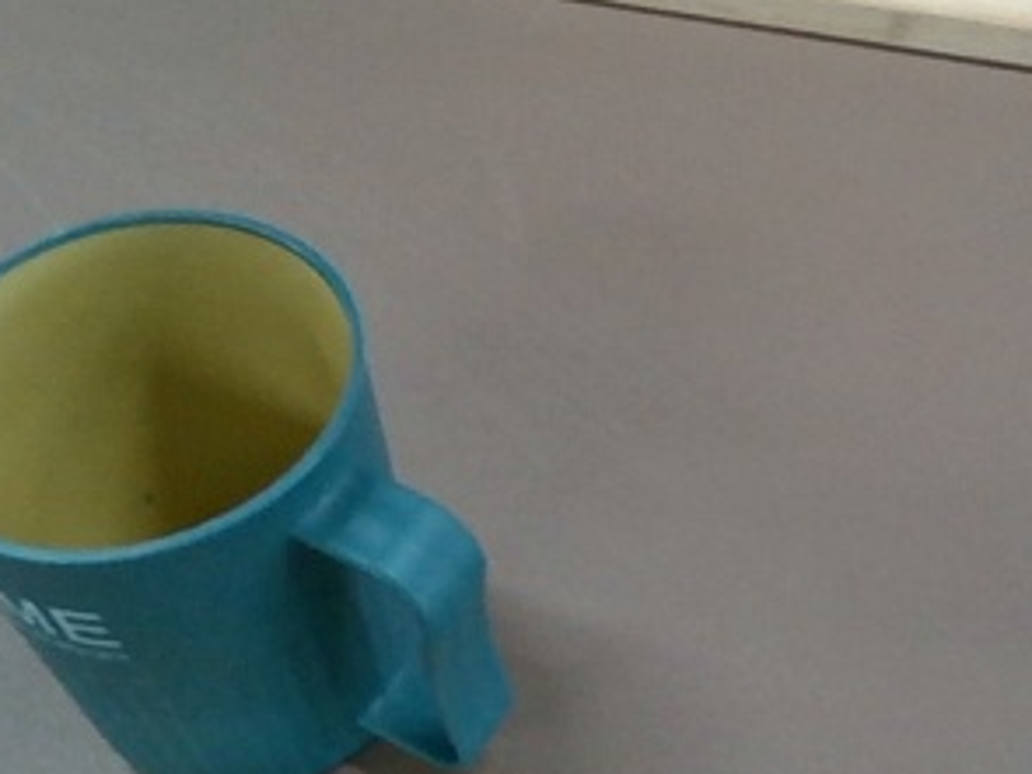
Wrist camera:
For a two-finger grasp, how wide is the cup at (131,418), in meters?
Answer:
around 0.071 meters
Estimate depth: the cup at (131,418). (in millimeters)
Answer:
around 290 millimeters
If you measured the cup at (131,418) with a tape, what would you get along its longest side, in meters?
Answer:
around 0.120 meters
